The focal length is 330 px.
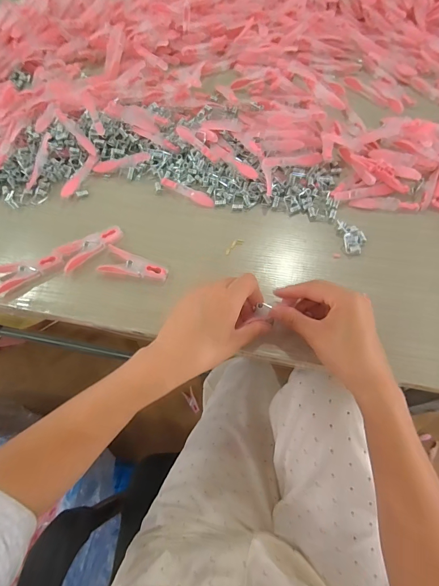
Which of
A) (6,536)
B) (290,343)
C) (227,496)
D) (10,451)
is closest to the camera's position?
(6,536)

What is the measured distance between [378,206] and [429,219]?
2.32 inches

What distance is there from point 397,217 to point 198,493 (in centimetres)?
44.7

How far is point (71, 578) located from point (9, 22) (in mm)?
908

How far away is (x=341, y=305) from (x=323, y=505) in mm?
230

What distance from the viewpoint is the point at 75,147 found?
1.488 ft

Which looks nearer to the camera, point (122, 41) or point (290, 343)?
point (290, 343)

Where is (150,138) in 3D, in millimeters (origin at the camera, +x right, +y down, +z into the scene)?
(-95, -212, 460)

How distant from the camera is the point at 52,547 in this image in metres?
0.374

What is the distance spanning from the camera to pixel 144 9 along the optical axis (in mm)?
558

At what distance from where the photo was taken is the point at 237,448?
49.6cm

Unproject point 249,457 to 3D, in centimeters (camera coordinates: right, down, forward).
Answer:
(4.4, 24.0, 48.8)

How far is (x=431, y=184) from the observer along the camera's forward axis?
40.4 cm

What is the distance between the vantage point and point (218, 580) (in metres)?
0.345

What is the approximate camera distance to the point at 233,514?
448mm

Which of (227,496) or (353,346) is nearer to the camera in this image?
(353,346)

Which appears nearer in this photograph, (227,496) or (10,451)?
(10,451)

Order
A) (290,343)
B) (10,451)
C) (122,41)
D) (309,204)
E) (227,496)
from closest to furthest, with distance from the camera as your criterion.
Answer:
(10,451) → (290,343) → (309,204) → (227,496) → (122,41)

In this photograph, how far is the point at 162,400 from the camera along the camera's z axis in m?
1.094

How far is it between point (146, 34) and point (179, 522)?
2.387 ft

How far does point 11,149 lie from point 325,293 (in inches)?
17.38

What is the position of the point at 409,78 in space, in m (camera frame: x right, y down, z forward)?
(0.284, -0.320, 0.498)

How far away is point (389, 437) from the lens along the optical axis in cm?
26.6
